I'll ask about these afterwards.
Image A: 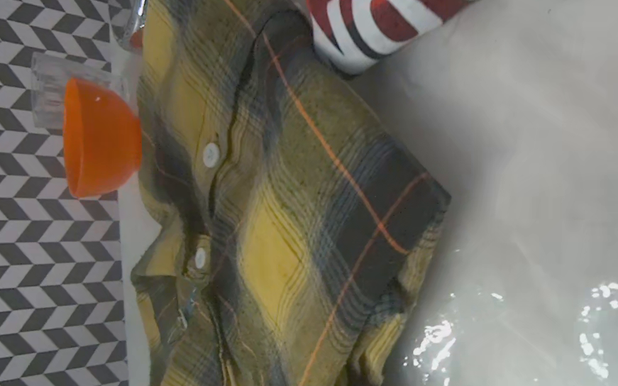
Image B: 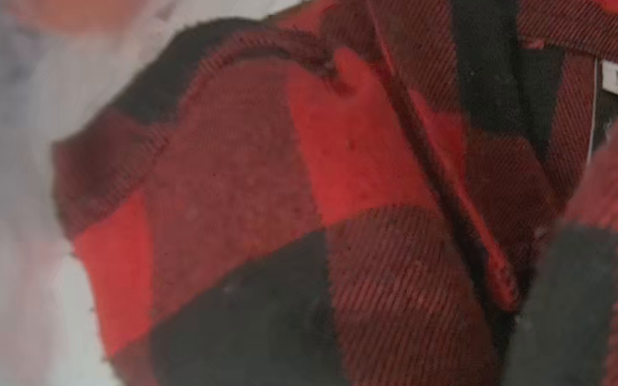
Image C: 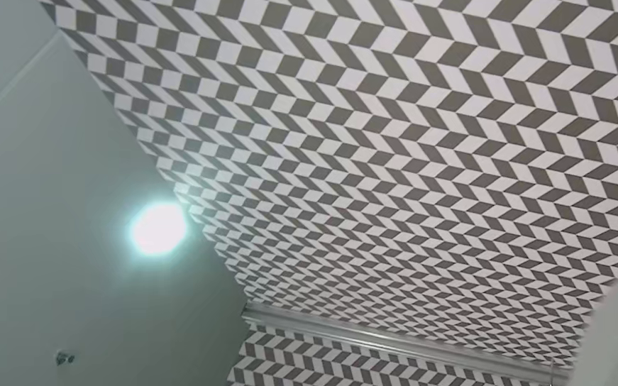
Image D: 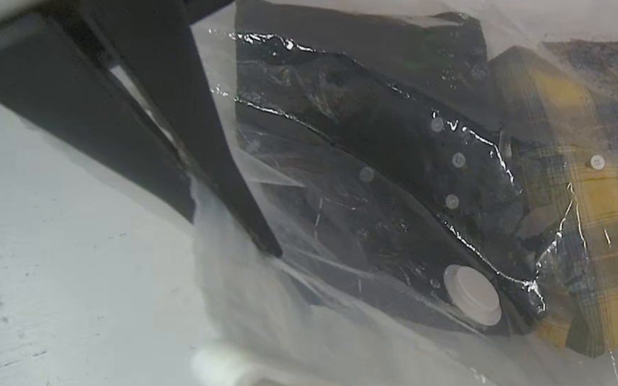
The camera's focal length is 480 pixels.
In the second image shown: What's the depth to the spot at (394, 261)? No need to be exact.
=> 6cm.
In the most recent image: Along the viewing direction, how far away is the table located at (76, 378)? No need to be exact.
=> 35cm.
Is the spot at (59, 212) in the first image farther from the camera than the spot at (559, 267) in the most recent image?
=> Yes.
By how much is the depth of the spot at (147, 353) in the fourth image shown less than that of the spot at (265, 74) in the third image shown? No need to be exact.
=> 13cm.
